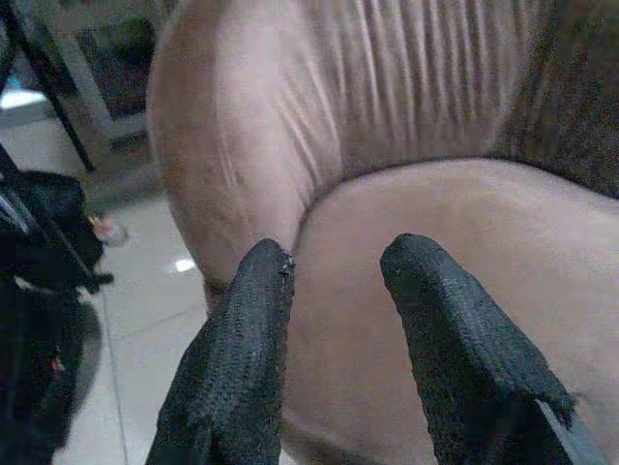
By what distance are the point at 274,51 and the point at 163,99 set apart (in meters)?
0.170

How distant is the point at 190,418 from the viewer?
56 millimetres

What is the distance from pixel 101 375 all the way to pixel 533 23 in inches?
42.96

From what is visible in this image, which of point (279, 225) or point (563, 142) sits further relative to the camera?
point (563, 142)

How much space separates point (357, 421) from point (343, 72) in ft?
1.624

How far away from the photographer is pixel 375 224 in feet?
2.034

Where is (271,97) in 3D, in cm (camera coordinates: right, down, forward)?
(-5.6, -18.0, 52.0)

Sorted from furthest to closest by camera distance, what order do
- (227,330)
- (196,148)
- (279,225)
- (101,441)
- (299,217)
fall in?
1. (101,441)
2. (299,217)
3. (279,225)
4. (196,148)
5. (227,330)

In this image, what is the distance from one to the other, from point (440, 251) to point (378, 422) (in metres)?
0.402

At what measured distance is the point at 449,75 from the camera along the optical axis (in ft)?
2.189

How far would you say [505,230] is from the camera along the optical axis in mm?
586

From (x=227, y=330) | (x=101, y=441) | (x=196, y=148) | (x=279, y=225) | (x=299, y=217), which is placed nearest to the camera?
(x=227, y=330)

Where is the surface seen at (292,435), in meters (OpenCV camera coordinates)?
(-0.025, 0.239, 0.468)

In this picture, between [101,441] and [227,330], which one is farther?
[101,441]

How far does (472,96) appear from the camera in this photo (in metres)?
0.689

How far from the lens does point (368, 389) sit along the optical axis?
44.7cm

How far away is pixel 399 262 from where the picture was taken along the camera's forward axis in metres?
0.094

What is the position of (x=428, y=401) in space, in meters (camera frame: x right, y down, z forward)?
(0.022, 0.032, 0.076)

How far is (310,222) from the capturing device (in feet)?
2.137

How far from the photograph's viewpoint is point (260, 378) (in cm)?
6.1

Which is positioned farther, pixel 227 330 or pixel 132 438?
pixel 132 438

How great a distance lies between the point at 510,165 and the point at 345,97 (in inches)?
13.97

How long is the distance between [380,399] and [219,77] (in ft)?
1.349
